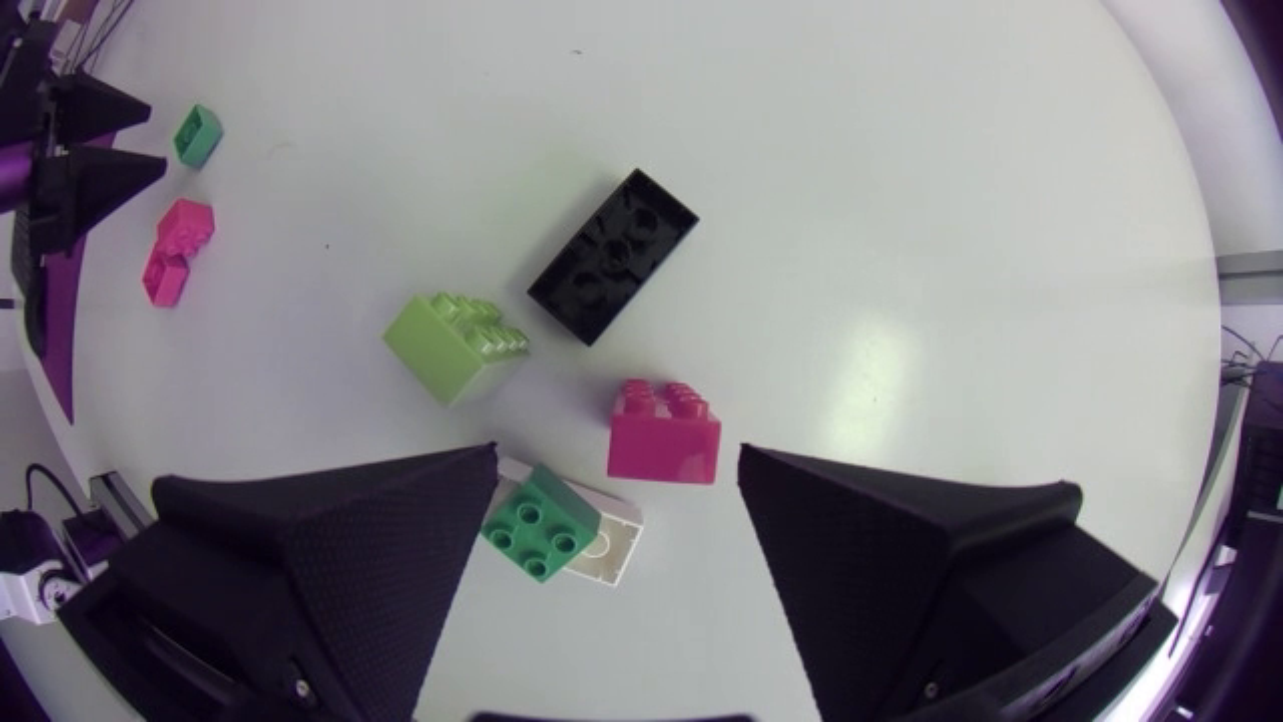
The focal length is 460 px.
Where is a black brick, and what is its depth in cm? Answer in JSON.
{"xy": [616, 251], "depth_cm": 16.8}
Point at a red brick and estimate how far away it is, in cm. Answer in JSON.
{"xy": [666, 432], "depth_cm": 12.5}
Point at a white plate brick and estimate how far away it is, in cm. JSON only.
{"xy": [608, 556], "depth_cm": 17.0}
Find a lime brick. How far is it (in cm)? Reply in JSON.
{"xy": [458, 345], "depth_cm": 12.7}
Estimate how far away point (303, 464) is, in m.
0.192
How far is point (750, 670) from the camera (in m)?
0.190
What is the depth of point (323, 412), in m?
0.191
